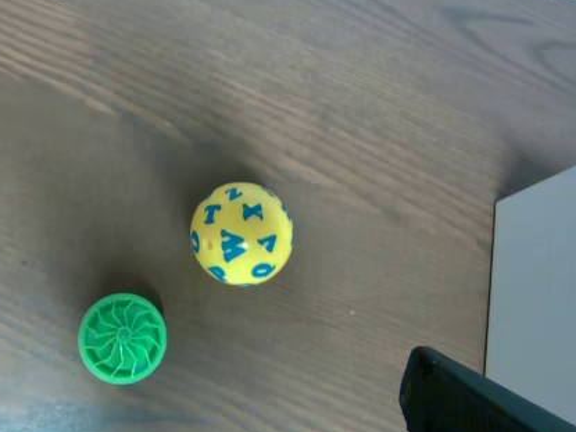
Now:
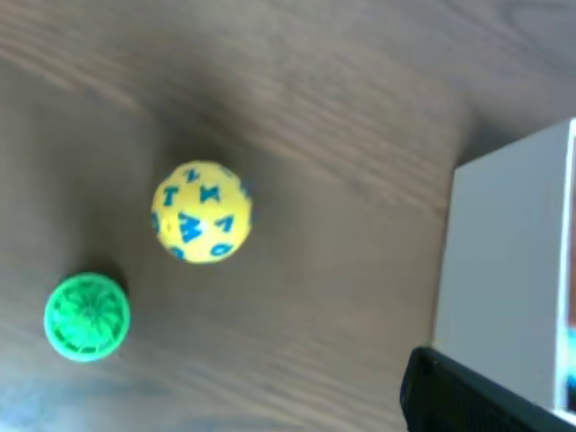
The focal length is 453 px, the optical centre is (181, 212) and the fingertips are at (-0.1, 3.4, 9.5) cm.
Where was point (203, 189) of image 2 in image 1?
[246, 207]
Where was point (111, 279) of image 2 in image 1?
[147, 300]
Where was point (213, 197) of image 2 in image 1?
[256, 215]
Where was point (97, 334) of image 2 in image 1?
[133, 355]
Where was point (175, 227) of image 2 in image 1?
[217, 245]
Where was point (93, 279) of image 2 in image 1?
[130, 299]
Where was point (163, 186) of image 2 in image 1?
[203, 205]
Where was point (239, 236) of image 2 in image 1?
[281, 257]
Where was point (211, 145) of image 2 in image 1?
[247, 169]
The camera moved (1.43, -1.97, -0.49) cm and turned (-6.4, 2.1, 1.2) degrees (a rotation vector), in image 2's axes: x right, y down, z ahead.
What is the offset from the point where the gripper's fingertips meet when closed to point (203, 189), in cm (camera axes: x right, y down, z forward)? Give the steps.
In image 1: (246, 207)
Lens distortion: small
Without the rotation = (246, 207) rotated by (6.4, -2.1, -1.2) degrees = (229, 155)
Disparity in y = 155 - 189 = -34 px
Pixels from centre = 155 - 212 = -57 px
Depth = (focal length · move down - pixels from centre · move ahead) / disparity = (453 · (-1.97) - (-57) · (-0.49)) / (-34) = (-892.41 - 27.93) / (-34) = -920.34 / (-34) = 27.1 cm
Right of the camera = (x - centre x) · depth / focal length = (203 - 181) · 27.1 / 453 = 1.3 cm
Down from the camera = (y - centre y) · depth / focal length = (189 - 212) · 27.1 / 453 = -1.4 cm
From the fingertips = (right, down, depth) - fingertips = (1.3, -1.4, 27.1) - (-0.1, 3.4, 9.5) = (1.4, -4.8, 17.6) cm
If I closed now, would that point be between the fingertips? no
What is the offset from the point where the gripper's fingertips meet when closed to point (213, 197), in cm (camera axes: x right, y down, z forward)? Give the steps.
In image 1: (256, 215)
Lens distortion: small
Without the rotation = (256, 215) rotated by (6.4, -2.1, -1.2) degrees = (239, 163)
Disparity in y = 163 - 197 = -34 px
Pixels from centre = 163 - 212 = -49 px
Depth = (focal length · move down - pixels from centre · move ahead) / disparity = (453 · (-1.97) - (-49) · (-0.49)) / (-34) = (-892.41 - 24.01) / (-34) = -916.42 / (-34) = 27.0 cm
Right of the camera = (x - centre x) · depth / focal length = (213 - 181) · 27.0 / 453 = 1.9 cm
Down from the camera = (y - centre y) · depth / focal length = (197 - 212) · 27.0 / 453 = -0.9 cm
From the fingertips = (right, down, depth) - fingertips = (1.9, -0.9, 27.0) - (-0.1, 3.4, 9.5) = (2.0, -4.3, 17.5) cm
If I closed now, would that point be between the fingertips? no
